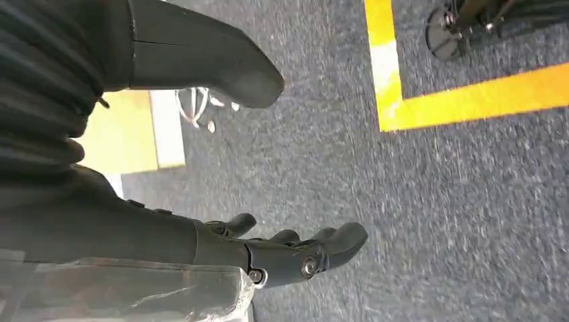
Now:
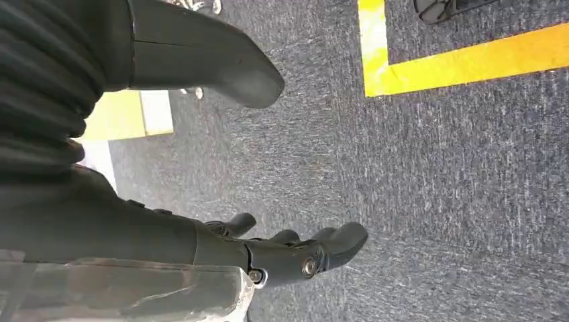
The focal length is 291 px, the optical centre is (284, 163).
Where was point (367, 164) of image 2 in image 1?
[384, 198]
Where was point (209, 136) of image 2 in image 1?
[221, 169]
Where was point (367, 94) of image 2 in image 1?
[381, 129]
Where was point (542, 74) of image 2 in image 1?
[565, 109]
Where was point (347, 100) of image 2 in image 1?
[361, 135]
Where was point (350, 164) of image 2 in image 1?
[366, 198]
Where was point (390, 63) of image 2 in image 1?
[404, 98]
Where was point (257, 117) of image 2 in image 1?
[269, 151]
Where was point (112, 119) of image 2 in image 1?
[126, 152]
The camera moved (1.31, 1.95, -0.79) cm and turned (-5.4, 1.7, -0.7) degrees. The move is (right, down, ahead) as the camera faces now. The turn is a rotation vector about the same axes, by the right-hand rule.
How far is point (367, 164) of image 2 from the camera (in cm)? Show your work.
Match in image 1: (384, 198)
Lens distortion: small
Without the rotation = (384, 198) rotated by (5.4, -1.7, 0.7) degrees = (374, 171)
Disparity in x = 374 − 367 = 7 px, too small to triangulate
Depth ≈ 66.2 cm
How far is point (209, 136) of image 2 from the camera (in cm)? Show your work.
Match in image 1: (221, 169)
Lens distortion: small
Without the rotation = (221, 169) rotated by (5.4, -1.7, 0.7) degrees = (212, 141)
Disparity in y = 141 − 136 = 5 px, too small to triangulate
Depth ≈ 115.5 cm
